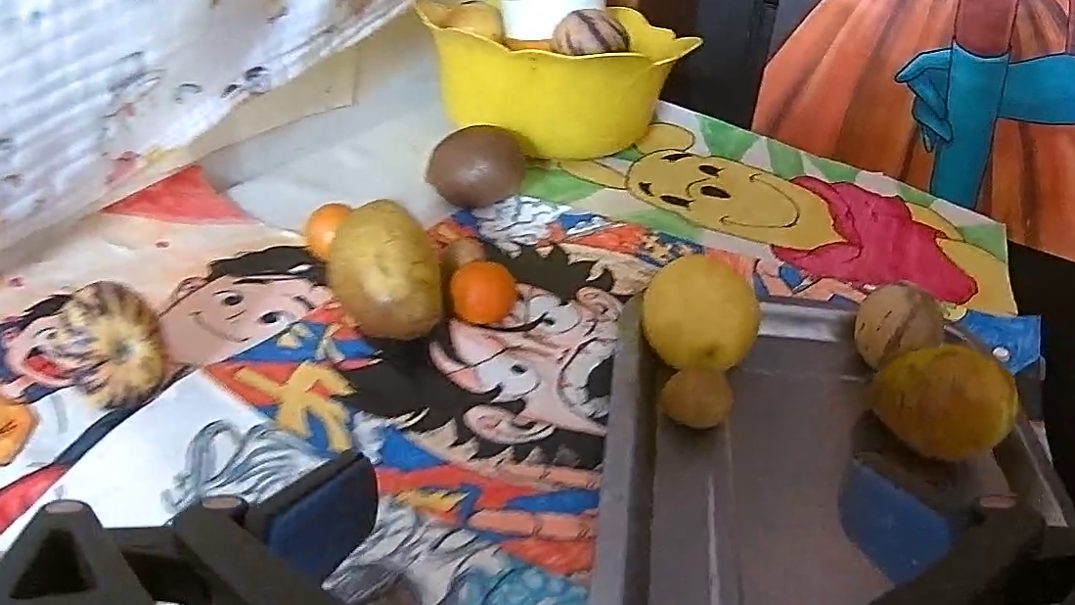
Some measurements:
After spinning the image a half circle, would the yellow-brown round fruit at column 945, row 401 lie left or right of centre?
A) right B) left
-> B
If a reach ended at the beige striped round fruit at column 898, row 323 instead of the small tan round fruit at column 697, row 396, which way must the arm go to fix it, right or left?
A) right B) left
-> B
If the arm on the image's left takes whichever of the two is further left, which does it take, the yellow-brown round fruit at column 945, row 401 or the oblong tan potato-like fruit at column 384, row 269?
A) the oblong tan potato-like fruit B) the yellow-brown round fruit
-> A
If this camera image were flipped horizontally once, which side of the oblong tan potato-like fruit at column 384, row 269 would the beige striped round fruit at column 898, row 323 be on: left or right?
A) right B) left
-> B
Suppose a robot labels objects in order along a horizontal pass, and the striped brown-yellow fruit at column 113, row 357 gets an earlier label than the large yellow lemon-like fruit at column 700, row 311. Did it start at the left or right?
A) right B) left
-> B
